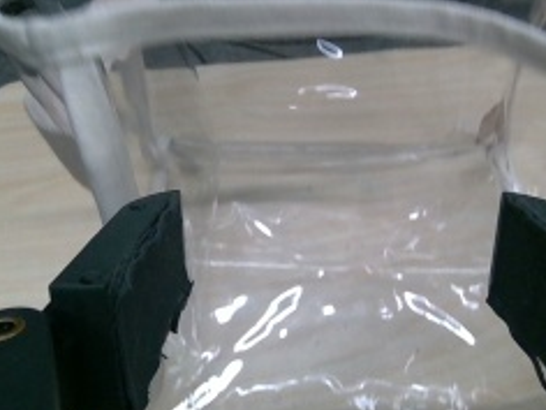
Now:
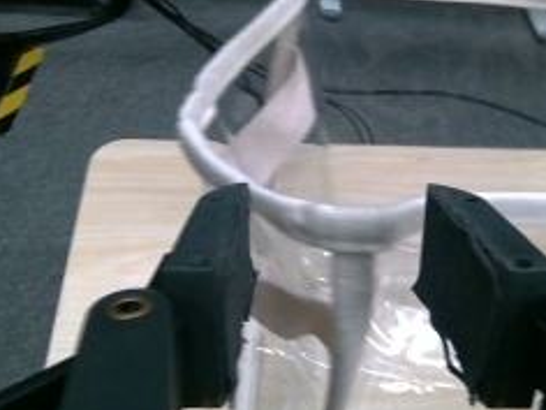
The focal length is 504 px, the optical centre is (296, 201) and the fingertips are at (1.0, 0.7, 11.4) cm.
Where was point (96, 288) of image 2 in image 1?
out of view
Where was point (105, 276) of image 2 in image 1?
[3, 209]
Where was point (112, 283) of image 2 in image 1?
[10, 214]
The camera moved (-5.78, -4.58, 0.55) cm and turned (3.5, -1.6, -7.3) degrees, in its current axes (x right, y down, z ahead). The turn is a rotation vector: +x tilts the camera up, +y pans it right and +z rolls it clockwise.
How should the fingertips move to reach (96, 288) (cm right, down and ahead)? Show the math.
In image 1: out of view, so can't triangulate
Depth ≈ 31.0 cm
Right of the camera = (x − centre x) × depth ÷ focal length = (96 − 296) × 31.0 ÷ 504 = -12.3 cm
Down from the camera = (y − centre y) × depth ÷ focal length = (288 − 201) × 31.0 ÷ 504 = 5.4 cm
From the fingertips = (right, down, depth) − fingertips = (-12.3, 5.4, 31.0) − (1.0, 0.7, 11.4) = (-13.3, 4.7, 19.6) cm
If I closed now, would that point be between the fingertips? no
